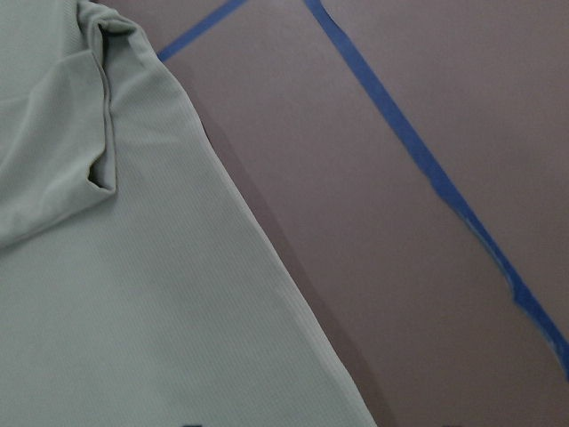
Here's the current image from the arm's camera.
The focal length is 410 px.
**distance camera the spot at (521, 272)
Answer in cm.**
Maybe 20.2 centimetres.

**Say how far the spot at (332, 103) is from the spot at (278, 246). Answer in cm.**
It comes to 9.3 centimetres.

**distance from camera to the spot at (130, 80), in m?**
I'd estimate 0.296 metres.

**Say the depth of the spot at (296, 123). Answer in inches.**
Approximately 10.0 inches.

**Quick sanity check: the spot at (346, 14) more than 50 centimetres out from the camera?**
no

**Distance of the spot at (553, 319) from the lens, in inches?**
Close to 7.6 inches.

